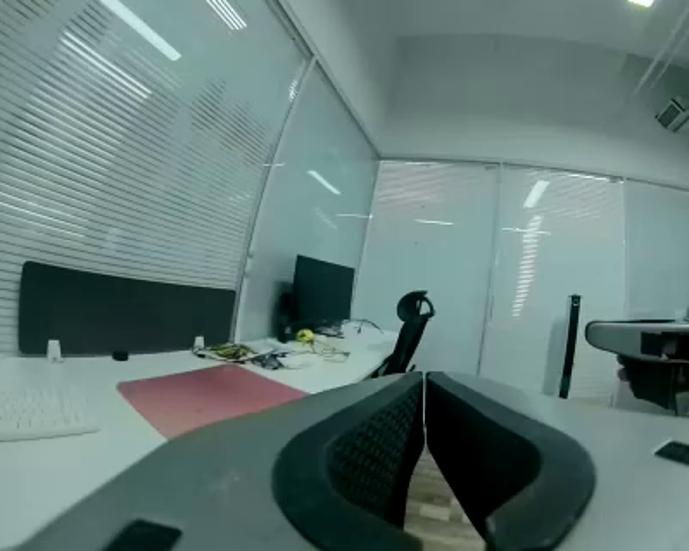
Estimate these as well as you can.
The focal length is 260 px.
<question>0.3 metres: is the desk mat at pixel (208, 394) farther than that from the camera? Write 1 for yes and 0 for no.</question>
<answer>1</answer>
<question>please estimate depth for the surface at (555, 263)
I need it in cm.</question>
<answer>163.9 centimetres</answer>
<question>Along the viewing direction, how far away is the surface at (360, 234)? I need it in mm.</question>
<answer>2278 millimetres</answer>
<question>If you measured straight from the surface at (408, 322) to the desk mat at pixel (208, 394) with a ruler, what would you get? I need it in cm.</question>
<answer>90.3 centimetres</answer>
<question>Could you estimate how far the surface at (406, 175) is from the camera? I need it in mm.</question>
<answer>2268 millimetres</answer>
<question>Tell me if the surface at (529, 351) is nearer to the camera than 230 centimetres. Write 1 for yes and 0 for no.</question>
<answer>1</answer>
